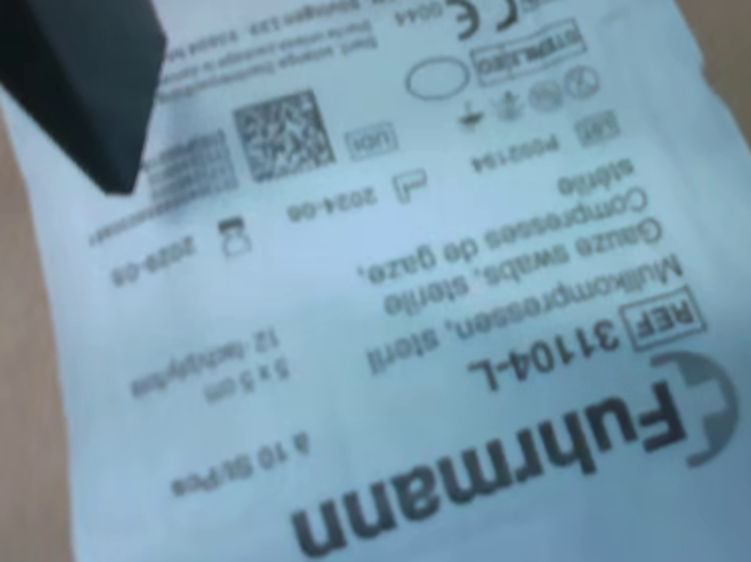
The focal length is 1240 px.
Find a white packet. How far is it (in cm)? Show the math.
Location: (456, 377)
Edges: (64, 394), (744, 147)
Size in pixels = sqrt((744 - 64)^2 + (394 - 147)^2) = 723 px
True size: about 7.0 cm
Distance = focal length * true size / size in pixels = 1240 * 7.0 / 723 = 12.0 cm
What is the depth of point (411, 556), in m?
0.109
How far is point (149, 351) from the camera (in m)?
0.115
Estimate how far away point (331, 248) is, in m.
0.118
